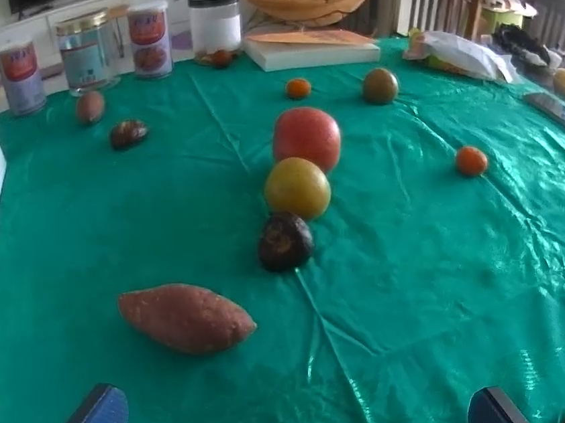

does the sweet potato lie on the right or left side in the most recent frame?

Left.

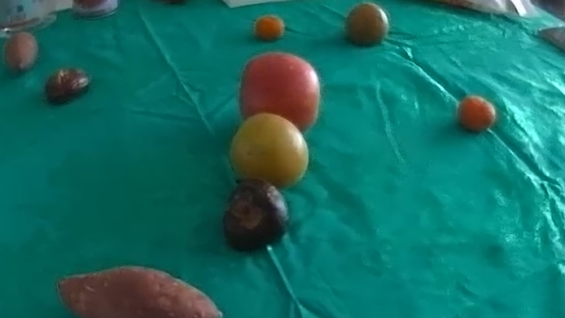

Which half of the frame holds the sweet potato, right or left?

Left.

